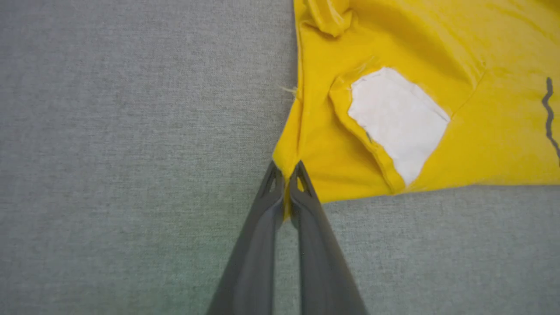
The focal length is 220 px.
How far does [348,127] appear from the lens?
0.403 feet

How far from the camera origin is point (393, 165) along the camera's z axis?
0.391 feet

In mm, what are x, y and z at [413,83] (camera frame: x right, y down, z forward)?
(91, -46, 142)

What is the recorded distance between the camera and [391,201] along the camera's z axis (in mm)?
122

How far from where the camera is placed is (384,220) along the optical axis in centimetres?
11.9

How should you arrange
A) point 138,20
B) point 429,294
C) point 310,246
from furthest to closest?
point 138,20
point 429,294
point 310,246

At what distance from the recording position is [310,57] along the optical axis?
0.451ft

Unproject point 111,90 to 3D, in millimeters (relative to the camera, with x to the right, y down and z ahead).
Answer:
(-99, -35, 121)

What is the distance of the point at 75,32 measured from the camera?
0.424 feet

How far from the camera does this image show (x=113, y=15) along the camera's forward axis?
13.5cm

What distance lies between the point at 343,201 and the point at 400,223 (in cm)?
3.5

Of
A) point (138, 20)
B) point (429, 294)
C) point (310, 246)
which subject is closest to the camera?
point (310, 246)

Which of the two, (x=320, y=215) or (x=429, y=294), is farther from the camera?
(x=429, y=294)

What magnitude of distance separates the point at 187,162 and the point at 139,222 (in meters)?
0.038

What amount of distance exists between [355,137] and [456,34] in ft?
0.402

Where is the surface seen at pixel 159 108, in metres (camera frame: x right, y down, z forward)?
(-0.069, -0.024, 0.121)

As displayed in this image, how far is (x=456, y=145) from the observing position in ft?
0.431

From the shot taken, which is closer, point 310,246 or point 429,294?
point 310,246

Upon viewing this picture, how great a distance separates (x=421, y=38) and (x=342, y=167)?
0.360 feet

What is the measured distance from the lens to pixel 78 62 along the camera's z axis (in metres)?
0.124

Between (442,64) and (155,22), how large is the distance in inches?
7.77

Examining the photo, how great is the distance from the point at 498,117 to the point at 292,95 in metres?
0.148
